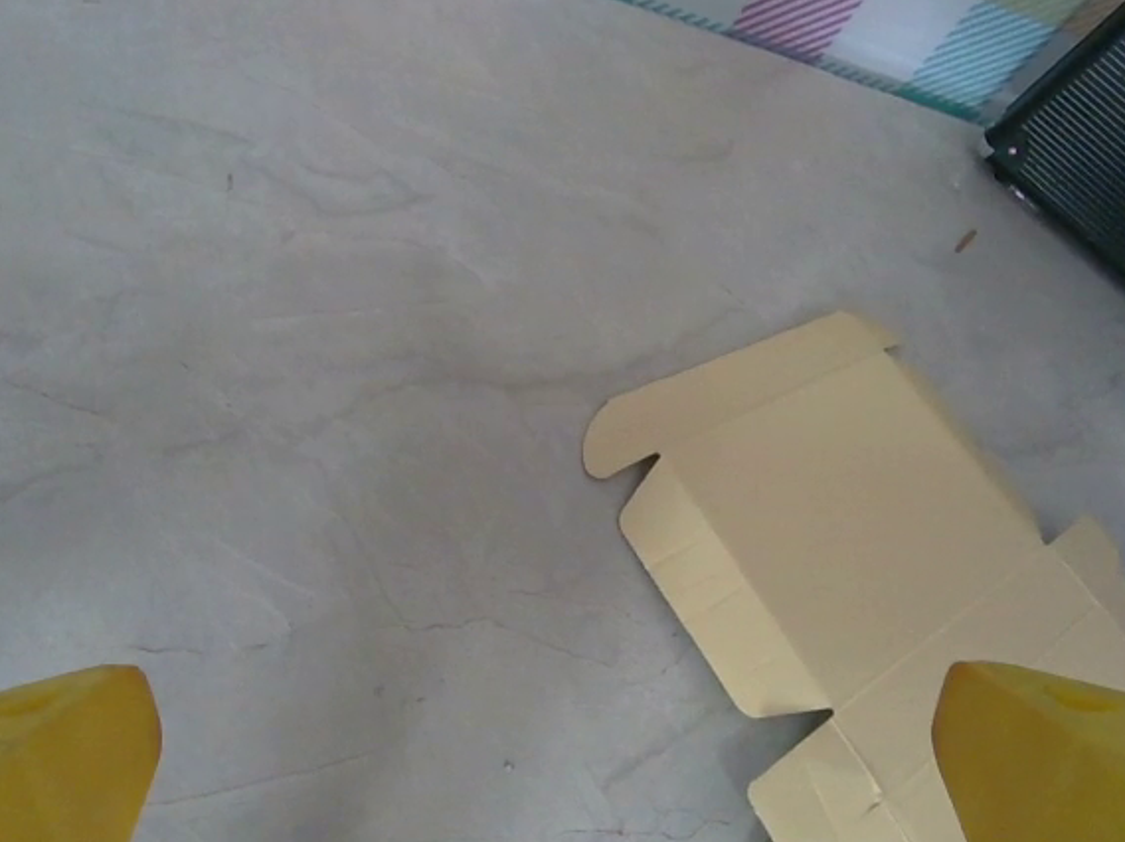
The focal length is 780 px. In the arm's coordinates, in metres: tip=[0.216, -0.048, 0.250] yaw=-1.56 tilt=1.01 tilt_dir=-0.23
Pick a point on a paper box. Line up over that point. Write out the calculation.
Paper box: at (868, 564)
Going straight down, the gripper lands at: (320, 803)
Error right in the picture ≈ 0.253 m
Error up in the picture ≈ 0.109 m
Picture right, in the arm's axes = (cos(yaw), sin(yaw)) = (cos(-1.56), sin(-1.56)) = (0.011, -1.000)
Picture up, in the arm's axes = (-sin(yaw), cos(yaw)) = (1.000, 0.011)
Move = error right × picture right + error up × picture up = 0.253 × (0.011, -1.000) + 0.109 × (1.000, 0.011) = (0.112, -0.252) m
Target = tip + move = (0.216, -0.048) + (0.112, -0.252) = (0.328, -0.300) m
Distance to move = √(0.112² + (-0.252)²) = 0.276 m
Lined up already (within 0.02 m)? 0.276 ≥ 0.02, so no
